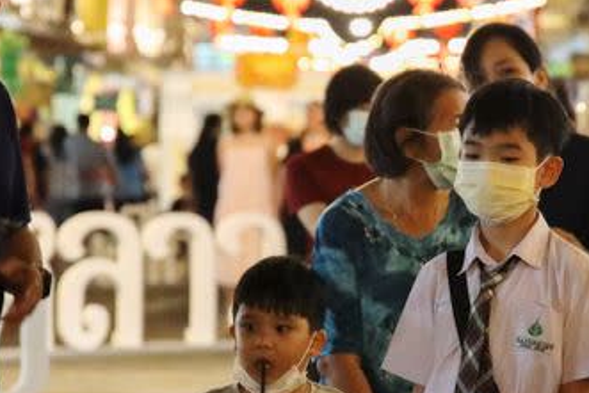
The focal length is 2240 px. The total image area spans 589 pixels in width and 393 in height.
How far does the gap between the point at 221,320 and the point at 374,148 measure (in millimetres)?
15002

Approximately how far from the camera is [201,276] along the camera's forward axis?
58.6ft

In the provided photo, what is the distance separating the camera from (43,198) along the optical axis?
2860cm

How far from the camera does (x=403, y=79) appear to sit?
572 centimetres

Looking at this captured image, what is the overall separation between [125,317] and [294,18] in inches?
1521

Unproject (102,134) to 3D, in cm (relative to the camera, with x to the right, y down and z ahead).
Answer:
(-462, -149, 5435)

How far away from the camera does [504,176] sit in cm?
505

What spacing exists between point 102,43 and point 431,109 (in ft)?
182

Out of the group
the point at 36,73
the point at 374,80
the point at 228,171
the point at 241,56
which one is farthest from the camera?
the point at 241,56

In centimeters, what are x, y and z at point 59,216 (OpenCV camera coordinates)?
(-288, 24, 2775)

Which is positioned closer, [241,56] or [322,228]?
[322,228]

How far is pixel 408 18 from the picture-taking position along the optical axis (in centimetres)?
5670

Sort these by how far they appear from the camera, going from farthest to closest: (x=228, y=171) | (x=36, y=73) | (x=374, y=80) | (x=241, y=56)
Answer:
(x=241, y=56) → (x=36, y=73) → (x=228, y=171) → (x=374, y=80)

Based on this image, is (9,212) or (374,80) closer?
(9,212)

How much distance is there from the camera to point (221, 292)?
2180cm

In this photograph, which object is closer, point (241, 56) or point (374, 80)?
point (374, 80)

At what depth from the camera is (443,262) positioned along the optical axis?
205 inches

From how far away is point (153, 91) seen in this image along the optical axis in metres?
74.6

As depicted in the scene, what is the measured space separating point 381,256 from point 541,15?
166 feet

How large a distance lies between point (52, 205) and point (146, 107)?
4740 centimetres

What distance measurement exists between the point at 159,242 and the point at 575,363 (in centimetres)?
1273

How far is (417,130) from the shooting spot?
5.61 metres

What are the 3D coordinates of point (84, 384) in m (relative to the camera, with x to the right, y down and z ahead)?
(-1.49, 1.34, 15.94)
